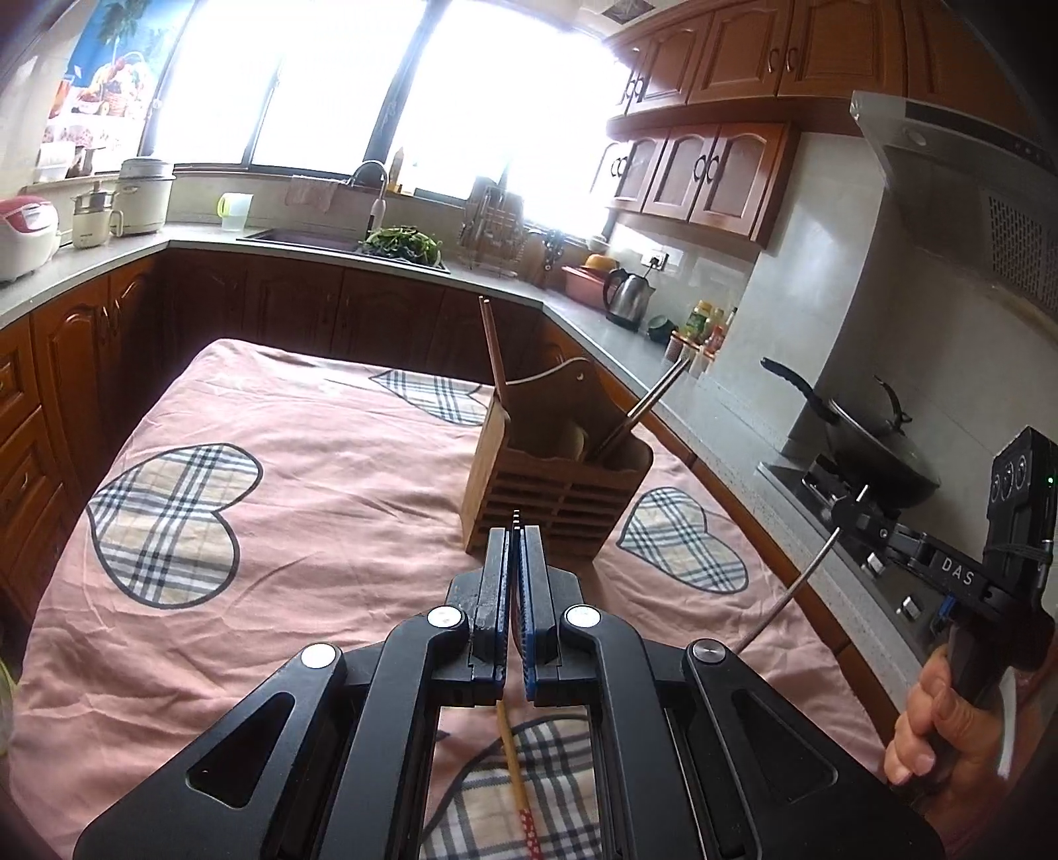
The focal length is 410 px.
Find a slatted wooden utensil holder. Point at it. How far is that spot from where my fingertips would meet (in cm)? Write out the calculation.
Where the fingertips would meet: at (508, 540), depth ≈ 13.1 cm
Slatted wooden utensil holder: at (527, 467), depth ≈ 33.2 cm
Forward = object depth - fingertip depth = 33.2 - 13.1 = 20.1 cm
Right of the fingertips ≈ 1.5 cm
Down from the fingertips ≈ -0.8 cm
Total distance = √(forward² + right² + down²) = √(20.1² + 1.5² + (-0.8)²) = 20.2 cm
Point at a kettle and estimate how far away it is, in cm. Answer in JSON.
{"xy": [626, 309], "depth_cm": 155.6}
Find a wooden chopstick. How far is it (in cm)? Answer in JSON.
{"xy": [501, 712], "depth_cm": 23.3}
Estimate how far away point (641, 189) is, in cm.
136.2
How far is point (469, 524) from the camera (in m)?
0.37
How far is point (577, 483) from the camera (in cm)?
35.1
